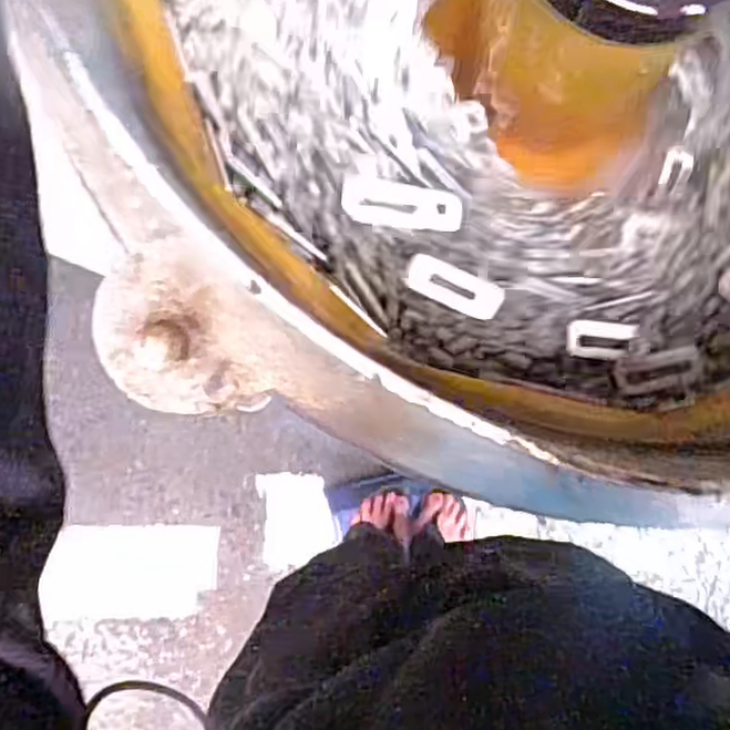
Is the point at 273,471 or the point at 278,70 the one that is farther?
the point at 273,471

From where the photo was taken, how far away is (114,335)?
1.332 ft

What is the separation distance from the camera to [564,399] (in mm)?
494

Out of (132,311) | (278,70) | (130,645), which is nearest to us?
(132,311)

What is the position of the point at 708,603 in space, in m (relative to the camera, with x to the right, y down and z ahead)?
(0.708, 0.487, 1.549)

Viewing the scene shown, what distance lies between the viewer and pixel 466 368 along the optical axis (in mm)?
534

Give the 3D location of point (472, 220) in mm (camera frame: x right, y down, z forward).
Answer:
(84, -113, 584)

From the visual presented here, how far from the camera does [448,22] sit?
2.545 ft

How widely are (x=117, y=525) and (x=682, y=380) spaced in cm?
127.4

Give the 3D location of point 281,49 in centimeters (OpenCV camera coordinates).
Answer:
(-5.7, -22.1, 52.9)

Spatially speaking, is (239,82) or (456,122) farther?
(456,122)

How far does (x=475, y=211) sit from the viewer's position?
58.8 centimetres

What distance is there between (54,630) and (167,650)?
0.728ft

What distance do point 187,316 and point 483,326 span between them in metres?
0.221

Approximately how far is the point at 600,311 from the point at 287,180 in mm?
248

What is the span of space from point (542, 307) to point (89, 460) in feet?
3.970

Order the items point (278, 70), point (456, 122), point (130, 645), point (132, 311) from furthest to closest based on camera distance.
point (130, 645), point (456, 122), point (278, 70), point (132, 311)

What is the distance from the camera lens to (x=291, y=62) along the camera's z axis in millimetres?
531

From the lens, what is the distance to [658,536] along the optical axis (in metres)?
1.535

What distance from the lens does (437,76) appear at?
0.651m

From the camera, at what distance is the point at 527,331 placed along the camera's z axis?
53.5 centimetres

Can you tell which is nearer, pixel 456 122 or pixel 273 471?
pixel 456 122

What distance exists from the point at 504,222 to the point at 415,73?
0.165m
